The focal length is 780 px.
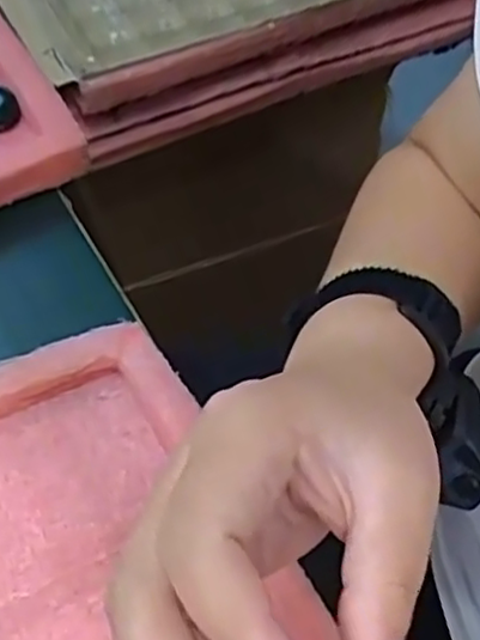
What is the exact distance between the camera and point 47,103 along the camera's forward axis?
0.482m

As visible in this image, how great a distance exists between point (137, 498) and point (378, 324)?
0.437 feet

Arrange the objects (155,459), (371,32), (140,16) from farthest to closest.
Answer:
(371,32) > (140,16) > (155,459)

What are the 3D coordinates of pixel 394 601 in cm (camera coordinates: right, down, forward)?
(3.7, 6.8, 18.2)

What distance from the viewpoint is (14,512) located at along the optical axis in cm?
33.4

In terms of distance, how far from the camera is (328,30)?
2.042 feet

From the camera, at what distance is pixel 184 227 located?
2.342ft

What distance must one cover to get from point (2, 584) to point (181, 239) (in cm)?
44.8

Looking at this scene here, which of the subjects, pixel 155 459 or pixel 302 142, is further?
pixel 302 142

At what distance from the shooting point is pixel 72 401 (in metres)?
0.370

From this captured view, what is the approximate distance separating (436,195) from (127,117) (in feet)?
0.946

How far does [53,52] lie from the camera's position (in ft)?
1.822

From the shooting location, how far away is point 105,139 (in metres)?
0.590

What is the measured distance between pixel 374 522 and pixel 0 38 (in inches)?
17.56

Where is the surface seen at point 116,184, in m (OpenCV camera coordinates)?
(-0.096, -0.105, 0.632)

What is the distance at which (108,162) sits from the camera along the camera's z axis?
60.6 cm

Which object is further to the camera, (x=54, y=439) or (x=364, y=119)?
(x=364, y=119)

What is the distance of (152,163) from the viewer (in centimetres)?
63.2

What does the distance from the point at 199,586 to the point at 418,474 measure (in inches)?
2.78

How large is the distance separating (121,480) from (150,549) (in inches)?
6.55

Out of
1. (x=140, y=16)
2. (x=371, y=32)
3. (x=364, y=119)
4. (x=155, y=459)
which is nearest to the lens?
(x=155, y=459)

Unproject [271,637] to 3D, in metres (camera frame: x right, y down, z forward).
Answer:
(0.007, 0.068, 0.162)
